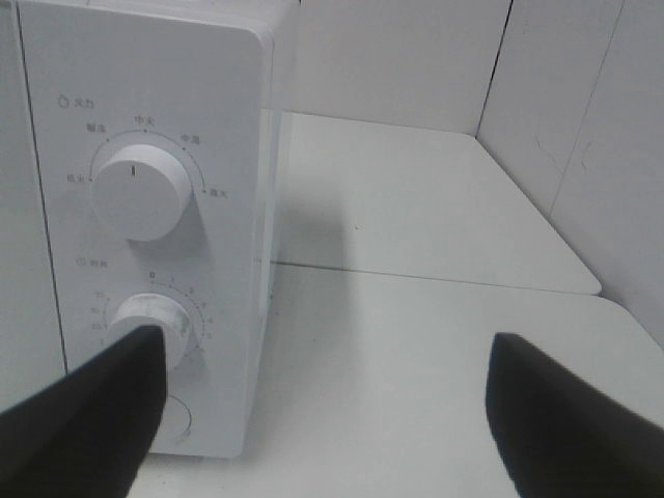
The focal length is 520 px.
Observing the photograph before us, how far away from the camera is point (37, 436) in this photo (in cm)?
7.2

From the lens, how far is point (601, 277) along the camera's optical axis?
0.591 meters

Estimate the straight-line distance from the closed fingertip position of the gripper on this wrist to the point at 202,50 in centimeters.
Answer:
14.1

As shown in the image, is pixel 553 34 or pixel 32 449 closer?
pixel 32 449

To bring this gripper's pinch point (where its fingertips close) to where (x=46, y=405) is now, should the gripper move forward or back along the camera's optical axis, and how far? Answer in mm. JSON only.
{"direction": "back", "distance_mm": 40}

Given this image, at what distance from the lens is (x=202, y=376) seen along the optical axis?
275 mm

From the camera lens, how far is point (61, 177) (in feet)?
0.743

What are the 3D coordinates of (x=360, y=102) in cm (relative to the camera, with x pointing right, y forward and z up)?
(5.4, 100.8, 24.9)

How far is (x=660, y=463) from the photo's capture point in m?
0.071

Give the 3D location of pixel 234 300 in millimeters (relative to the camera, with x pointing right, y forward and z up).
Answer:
(-48, 256, -34)

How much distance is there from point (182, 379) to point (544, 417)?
219 millimetres

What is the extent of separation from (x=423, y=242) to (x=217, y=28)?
45.7 centimetres

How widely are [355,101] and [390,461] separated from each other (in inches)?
30.78

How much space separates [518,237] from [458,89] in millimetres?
441

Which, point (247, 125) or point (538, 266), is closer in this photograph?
point (247, 125)

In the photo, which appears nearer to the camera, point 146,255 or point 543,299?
point 146,255

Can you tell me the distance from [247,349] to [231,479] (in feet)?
0.308

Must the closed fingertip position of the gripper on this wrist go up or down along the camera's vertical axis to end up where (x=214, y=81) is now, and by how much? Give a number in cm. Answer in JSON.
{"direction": "up", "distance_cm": 9.1}

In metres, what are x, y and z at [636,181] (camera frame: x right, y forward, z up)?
(0.320, 0.551, 0.052)

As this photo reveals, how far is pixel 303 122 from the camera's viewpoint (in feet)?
3.366

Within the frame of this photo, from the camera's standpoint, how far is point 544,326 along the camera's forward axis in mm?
496

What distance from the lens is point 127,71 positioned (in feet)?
0.678

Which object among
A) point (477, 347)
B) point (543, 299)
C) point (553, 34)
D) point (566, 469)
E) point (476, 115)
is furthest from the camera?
point (476, 115)

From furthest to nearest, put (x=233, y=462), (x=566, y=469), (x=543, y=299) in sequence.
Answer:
(x=543, y=299) > (x=233, y=462) > (x=566, y=469)

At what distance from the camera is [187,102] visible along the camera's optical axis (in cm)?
21.2

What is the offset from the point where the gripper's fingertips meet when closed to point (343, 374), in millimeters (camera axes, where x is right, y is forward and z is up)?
(9, 280, -79)

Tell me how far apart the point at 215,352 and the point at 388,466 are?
0.143 meters
